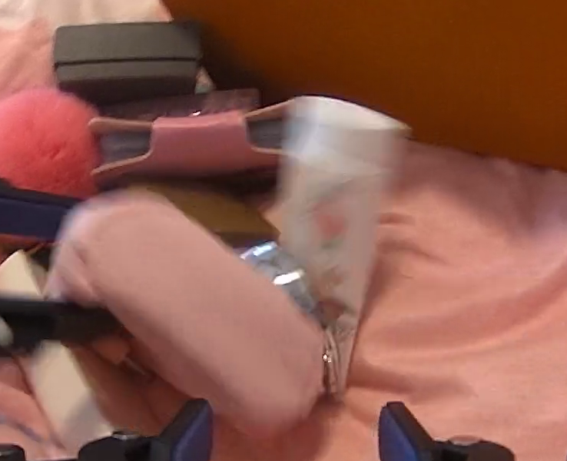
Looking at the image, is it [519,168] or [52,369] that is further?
[519,168]

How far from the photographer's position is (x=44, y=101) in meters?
0.255

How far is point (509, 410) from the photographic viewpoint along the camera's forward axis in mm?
185

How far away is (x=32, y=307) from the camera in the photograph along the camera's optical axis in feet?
0.487

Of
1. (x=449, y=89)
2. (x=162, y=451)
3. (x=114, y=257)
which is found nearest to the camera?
(x=162, y=451)

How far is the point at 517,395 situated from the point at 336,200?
0.094 m

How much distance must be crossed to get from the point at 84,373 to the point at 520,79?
20.5 cm

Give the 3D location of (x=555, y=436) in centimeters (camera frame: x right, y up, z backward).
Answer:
(9.4, -7.0, -17.4)

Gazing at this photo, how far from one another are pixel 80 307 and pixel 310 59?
172 mm

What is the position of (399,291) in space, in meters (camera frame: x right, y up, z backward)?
(0.047, -0.024, -0.229)

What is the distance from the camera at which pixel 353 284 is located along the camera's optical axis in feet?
0.679

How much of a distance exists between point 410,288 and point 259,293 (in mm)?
80

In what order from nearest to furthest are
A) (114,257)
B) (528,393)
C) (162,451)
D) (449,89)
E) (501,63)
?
(162,451) < (114,257) < (528,393) < (501,63) < (449,89)

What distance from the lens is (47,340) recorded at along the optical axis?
153 millimetres

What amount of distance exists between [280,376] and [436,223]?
110mm

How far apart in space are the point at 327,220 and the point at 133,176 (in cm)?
10.4

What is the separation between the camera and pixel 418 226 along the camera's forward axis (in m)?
0.246

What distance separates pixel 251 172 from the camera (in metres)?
0.276

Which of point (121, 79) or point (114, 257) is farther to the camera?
point (121, 79)

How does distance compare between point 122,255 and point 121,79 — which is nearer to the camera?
point 122,255

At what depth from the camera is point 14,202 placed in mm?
181

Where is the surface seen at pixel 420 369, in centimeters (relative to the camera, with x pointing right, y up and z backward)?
(5.1, -5.1, -20.5)

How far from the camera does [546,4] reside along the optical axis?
18.2cm
